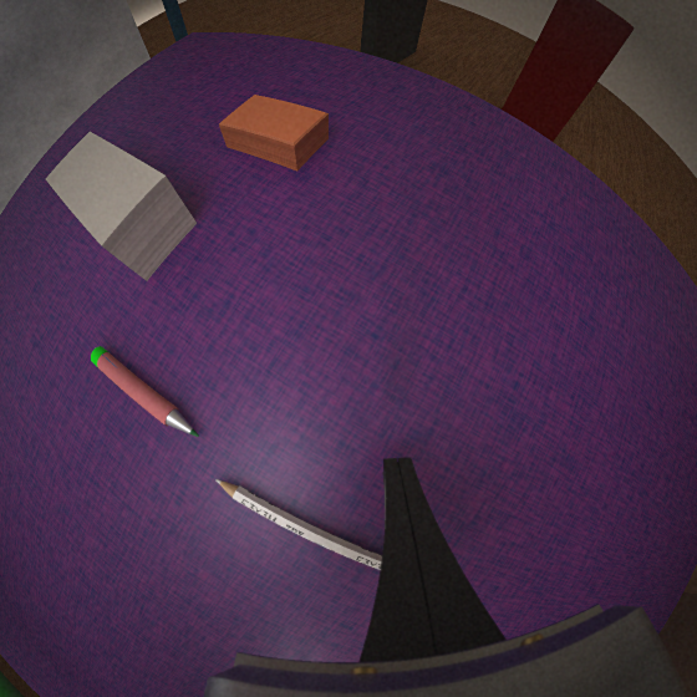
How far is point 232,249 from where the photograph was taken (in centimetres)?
16.5

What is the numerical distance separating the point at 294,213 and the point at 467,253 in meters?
0.106

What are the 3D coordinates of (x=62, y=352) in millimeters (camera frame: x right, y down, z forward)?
(-192, 3, 148)

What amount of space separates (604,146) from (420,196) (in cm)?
273.1

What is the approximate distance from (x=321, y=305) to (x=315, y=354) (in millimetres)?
26

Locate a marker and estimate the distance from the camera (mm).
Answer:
(140, 391), 137 mm

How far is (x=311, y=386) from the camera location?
0.153 meters

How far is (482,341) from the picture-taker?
16.2 centimetres

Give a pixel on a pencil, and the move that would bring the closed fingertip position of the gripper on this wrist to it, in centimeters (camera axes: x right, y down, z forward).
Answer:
[301,527], offset (-4.3, 3.5, 0.4)

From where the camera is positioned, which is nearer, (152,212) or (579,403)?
(152,212)

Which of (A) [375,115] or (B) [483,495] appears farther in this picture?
(A) [375,115]

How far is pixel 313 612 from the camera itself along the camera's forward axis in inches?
5.04

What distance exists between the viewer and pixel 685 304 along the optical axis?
0.598ft

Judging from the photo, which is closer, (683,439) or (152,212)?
(152,212)

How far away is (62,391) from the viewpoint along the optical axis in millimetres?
143

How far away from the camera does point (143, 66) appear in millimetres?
215

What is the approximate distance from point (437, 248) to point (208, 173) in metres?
0.161

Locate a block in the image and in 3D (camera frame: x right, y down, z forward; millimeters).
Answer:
(275, 131), at (-44, -133, 155)

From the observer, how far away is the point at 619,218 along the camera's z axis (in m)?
0.192

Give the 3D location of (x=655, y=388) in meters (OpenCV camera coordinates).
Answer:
(0.246, 0.032, 0.162)
